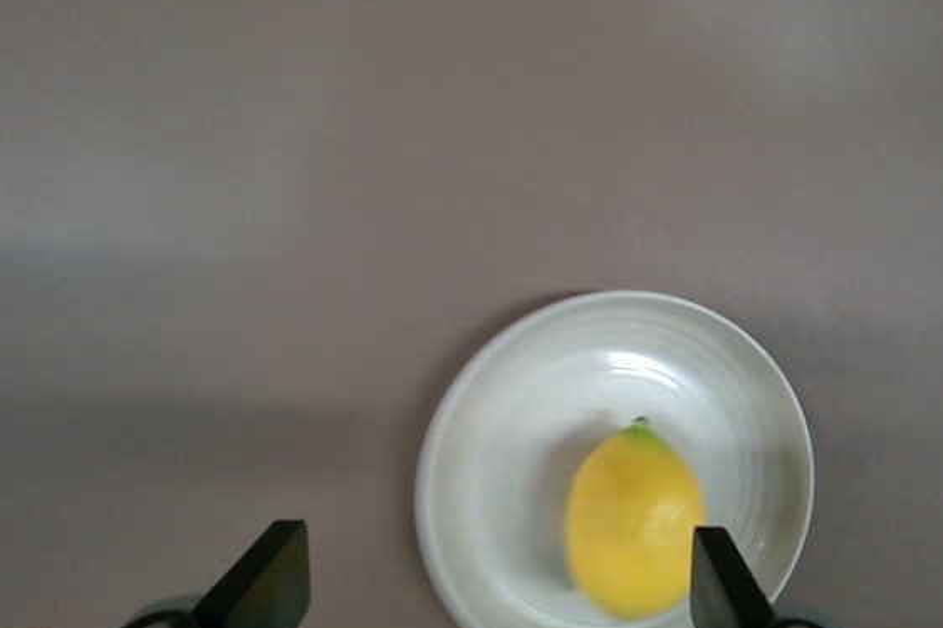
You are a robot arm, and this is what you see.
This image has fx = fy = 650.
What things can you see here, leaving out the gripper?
A lemon, a plate and a greyish-brown surface
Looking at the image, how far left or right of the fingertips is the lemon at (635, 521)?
right 5.0 cm
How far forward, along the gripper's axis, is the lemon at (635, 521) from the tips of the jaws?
11.1 cm
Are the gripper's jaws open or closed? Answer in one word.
Open
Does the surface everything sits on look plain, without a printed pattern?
Yes, it's plain
